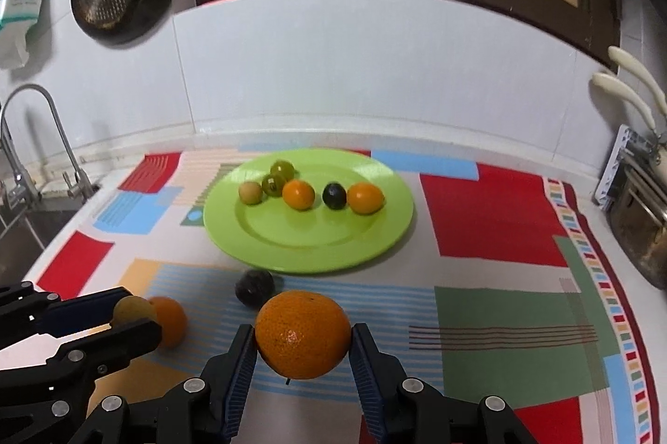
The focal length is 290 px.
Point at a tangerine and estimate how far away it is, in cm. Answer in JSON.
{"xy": [302, 329], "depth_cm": 10.6}
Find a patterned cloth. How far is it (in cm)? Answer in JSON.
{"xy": [498, 294], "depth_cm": 21.0}
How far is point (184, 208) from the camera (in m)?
0.331
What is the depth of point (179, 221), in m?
0.311
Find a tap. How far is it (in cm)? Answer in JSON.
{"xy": [82, 187], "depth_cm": 39.8}
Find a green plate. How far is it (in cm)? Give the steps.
Position in the image: (268, 235)
Opposite edges: (204, 217), (413, 204)
Size in the image = sqrt((413 - 204)**2 + (217 - 204)**2) = 209 px
Real size ~ 21.3 cm
Depth = focal length * real size / size in the image = 290 * 21.3 / 209 = 29.6 cm
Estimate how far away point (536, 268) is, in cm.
22.6
